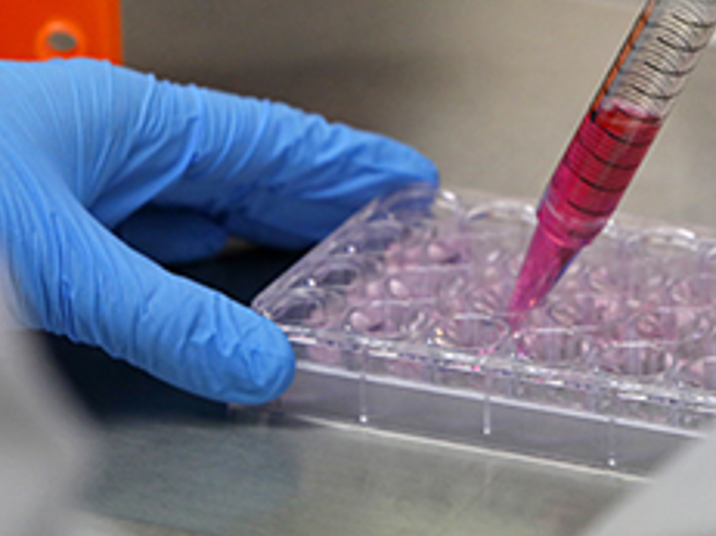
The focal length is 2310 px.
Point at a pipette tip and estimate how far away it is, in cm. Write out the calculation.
Position in the image: (540, 271)
Edge pixels: (512, 320), (556, 240)
Size in pixels = √((556 − 512)² + (320 − 240)²) = 91 px
Real size ≈ 1.8 cm
Depth = focal length × real size ÷ size in pixels = 2310 × 1.8 ÷ 91 = 45.7 cm
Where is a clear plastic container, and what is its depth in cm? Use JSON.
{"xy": [553, 360], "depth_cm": 43.4}
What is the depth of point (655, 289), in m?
0.459
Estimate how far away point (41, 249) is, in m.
0.437
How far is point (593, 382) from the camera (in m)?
0.427
